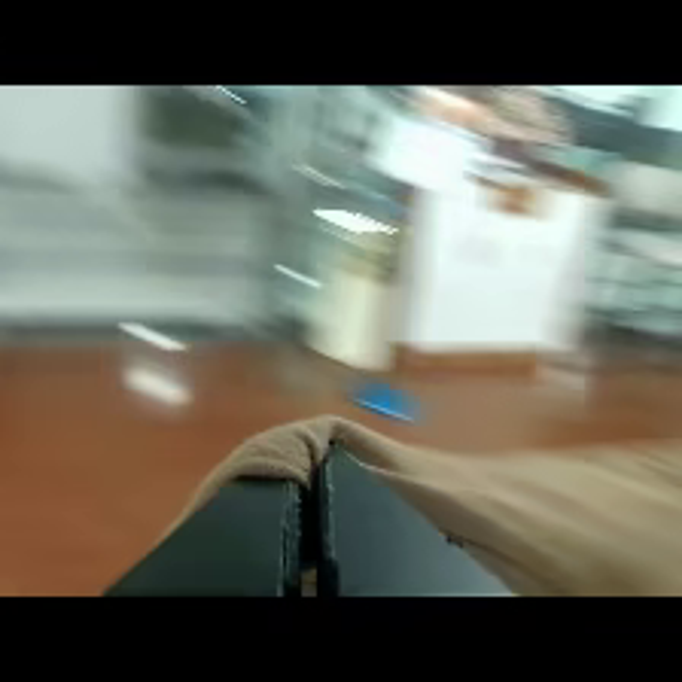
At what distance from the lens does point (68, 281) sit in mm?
826

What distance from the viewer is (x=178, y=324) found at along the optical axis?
0.884 meters

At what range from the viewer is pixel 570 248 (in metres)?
0.965

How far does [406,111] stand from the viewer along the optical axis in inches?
32.29

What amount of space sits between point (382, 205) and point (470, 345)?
235 mm

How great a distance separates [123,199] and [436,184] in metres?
0.361

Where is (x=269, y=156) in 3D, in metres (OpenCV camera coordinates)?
(-0.054, -0.221, 0.825)

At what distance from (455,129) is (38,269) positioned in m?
0.498

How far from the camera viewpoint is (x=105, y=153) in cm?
78.0

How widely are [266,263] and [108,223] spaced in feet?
0.614

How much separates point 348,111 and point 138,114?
0.746 ft

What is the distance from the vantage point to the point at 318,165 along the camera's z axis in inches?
32.68

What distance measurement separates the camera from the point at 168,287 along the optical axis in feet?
2.836

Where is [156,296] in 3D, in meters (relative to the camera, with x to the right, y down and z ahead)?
(-0.190, -0.066, 0.864)

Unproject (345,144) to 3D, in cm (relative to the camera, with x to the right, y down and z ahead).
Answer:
(3.2, -23.4, 82.3)

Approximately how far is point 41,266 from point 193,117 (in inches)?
9.26

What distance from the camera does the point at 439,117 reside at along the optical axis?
0.832m

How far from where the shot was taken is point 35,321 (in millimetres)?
831
